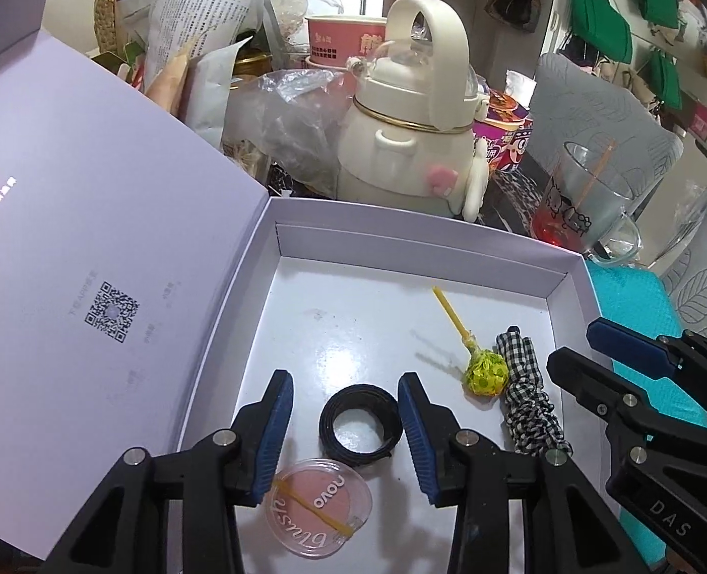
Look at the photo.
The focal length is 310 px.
Measure the straight-line distance from the green-wrapped lollipop at pixel (485, 376) to the black tape roll at pixel (359, 426).
77 mm
Measure the straight-line distance from the black-and-white checked scrunchie at pixel (530, 396) to the pink blush compact at pixel (318, 507).
133 mm
Measure the straight-line distance from the open white box at pixel (384, 285) to the cream bottle at pixel (404, 124).
108 mm
Measure the straight-line distance from the spot at (221, 136) to the spot at (217, 159).
37 mm
Measure the straight-line distance from the spot at (176, 492) to the spot at (410, 380).
86 mm
Measure the straight-line distance from the spot at (136, 81) to the spot at (325, 298).
224 mm
Relative to the camera, is the open white box at pixel (384, 285) farther off than the pink blush compact at pixel (318, 507)? (yes/no)
yes
The cream bottle at pixel (404, 124) is how far from the camera?
158 mm
